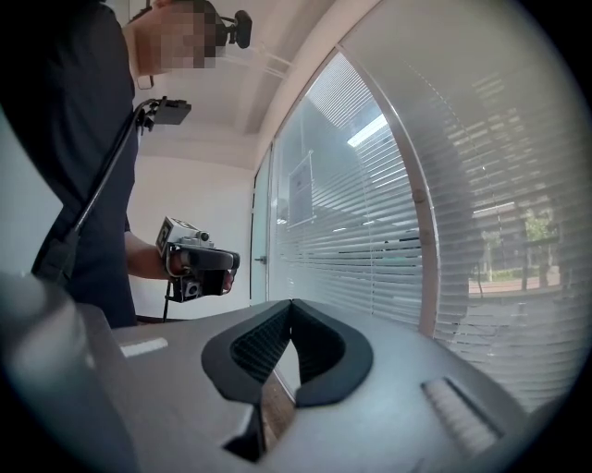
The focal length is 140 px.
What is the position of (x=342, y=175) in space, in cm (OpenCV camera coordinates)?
(20.0, -23.0, 52.4)

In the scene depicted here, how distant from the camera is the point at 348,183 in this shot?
49.6 cm

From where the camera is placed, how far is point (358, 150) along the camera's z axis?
17.70 inches

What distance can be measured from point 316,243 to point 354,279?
24.9 cm

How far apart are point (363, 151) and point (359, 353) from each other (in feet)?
1.82

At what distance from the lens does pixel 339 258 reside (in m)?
0.51

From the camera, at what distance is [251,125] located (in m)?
2.04

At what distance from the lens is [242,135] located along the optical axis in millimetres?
2116

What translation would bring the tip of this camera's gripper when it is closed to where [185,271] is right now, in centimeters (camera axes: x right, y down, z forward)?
(-19.3, 2.0, 11.2)

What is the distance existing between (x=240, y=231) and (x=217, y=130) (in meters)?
1.87

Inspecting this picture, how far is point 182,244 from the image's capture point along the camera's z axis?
8.77 inches

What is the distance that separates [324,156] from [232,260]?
0.65 metres

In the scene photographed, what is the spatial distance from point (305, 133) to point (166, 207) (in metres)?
1.98

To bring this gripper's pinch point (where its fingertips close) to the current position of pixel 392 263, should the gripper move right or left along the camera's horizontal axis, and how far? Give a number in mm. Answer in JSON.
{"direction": "right", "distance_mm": 272}

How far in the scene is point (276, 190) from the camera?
112.9 centimetres

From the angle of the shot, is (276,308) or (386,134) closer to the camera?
(276,308)

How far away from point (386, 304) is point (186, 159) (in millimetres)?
2718

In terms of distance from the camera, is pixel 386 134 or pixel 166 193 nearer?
pixel 386 134

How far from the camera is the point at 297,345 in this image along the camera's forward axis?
0.08m

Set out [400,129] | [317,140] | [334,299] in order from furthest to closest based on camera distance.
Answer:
[317,140] > [334,299] > [400,129]

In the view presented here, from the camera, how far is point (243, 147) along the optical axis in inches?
82.30

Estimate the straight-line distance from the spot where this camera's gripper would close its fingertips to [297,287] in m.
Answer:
0.68

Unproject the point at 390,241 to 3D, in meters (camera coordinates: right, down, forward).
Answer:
(0.265, 0.026, 0.334)

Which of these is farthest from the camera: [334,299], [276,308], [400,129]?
[334,299]

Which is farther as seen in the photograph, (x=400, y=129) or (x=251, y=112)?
(x=251, y=112)

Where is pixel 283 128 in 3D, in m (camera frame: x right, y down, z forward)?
(-0.091, -0.986, 1.158)

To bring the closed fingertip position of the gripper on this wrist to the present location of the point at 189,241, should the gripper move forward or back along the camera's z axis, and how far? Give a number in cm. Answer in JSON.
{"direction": "forward", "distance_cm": 12.9}
